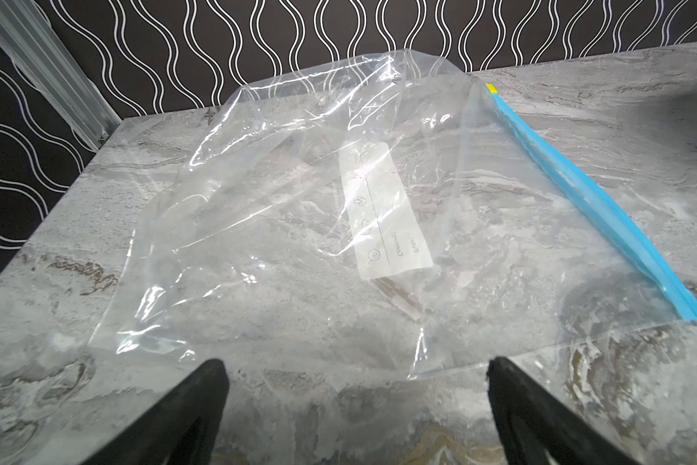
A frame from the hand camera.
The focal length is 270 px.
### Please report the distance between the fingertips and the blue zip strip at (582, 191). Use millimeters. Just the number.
225

